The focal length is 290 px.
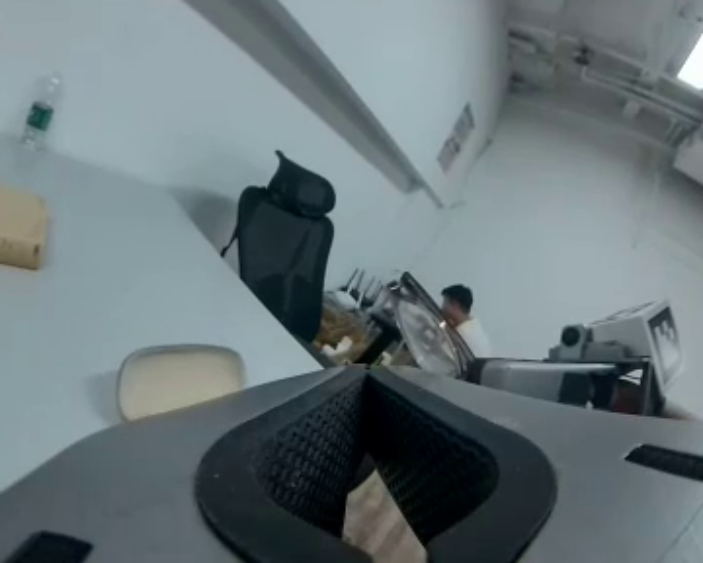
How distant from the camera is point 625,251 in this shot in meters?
2.082

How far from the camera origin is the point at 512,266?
255.9cm

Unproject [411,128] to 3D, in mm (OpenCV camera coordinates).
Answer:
(359, -907, 1579)

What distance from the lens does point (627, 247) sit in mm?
2071

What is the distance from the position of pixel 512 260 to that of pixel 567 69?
186.0cm

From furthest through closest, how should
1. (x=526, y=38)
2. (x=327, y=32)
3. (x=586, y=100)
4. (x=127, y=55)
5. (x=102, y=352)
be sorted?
(x=586, y=100)
(x=526, y=38)
(x=327, y=32)
(x=127, y=55)
(x=102, y=352)

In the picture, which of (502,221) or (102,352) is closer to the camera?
(102,352)

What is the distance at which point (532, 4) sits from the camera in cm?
142.9

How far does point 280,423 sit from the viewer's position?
3.09 inches

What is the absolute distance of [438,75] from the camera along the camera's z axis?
146.8 cm

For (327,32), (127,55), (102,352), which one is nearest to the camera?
(102,352)

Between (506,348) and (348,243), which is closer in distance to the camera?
(348,243)

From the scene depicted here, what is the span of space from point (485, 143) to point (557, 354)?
10.377 ft

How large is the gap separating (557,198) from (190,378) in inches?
121.80

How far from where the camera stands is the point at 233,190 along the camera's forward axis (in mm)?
1143

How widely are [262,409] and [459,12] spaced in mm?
2109

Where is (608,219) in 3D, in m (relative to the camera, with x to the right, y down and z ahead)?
(2.363, -0.464, 2.154)

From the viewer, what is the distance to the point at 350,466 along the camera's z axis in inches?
4.06

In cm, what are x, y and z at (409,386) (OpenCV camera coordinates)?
(2.0, 3.7, 10.3)

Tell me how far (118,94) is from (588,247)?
328.9cm

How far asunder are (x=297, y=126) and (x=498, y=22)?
6.509ft

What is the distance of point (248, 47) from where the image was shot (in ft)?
2.626
